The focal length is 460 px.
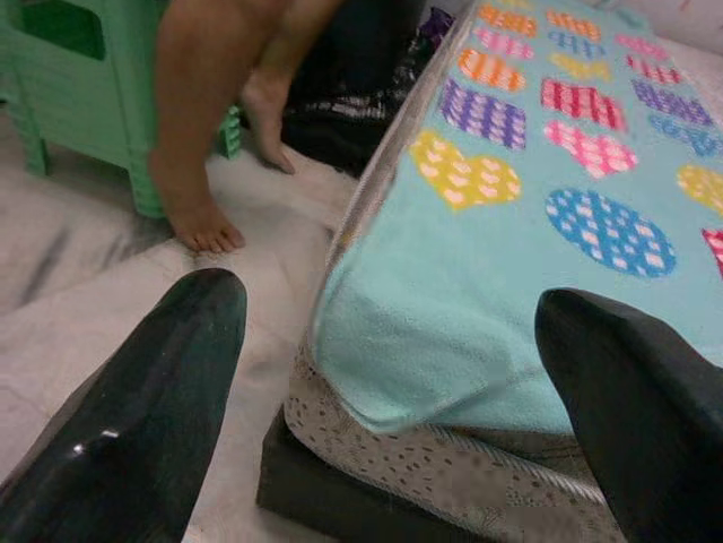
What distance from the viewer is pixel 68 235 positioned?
83.3 centimetres

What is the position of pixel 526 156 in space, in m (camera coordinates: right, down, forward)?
(0.178, -0.131, 0.525)

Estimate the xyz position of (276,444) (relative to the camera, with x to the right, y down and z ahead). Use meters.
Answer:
(-0.094, 0.171, 0.456)

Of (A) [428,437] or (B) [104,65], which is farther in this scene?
(B) [104,65]

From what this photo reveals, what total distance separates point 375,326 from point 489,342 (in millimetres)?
76

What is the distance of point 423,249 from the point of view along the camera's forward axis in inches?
14.21

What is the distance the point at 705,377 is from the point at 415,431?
29.2 centimetres

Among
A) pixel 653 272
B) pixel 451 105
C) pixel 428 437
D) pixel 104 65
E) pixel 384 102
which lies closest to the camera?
pixel 428 437

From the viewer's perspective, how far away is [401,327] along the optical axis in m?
0.303

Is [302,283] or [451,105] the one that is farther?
[302,283]

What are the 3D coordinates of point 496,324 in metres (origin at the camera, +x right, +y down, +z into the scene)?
(0.087, 0.036, 0.319)

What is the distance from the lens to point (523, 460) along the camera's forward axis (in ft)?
1.061

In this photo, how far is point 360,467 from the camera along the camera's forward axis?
407 mm

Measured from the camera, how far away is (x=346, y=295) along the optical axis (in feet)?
1.023

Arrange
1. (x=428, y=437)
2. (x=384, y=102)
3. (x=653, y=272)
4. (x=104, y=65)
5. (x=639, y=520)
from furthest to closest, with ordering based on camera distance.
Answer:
(x=384, y=102) → (x=104, y=65) → (x=653, y=272) → (x=428, y=437) → (x=639, y=520)

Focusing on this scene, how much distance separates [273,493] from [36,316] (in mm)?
494

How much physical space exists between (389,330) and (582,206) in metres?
0.289

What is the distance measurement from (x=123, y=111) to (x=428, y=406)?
29.60 inches

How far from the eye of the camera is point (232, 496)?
0.585m

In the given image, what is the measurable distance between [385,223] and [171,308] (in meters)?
0.301

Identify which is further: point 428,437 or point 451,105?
point 451,105

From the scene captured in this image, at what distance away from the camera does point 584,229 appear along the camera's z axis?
0.444 m

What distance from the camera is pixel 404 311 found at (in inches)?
12.12
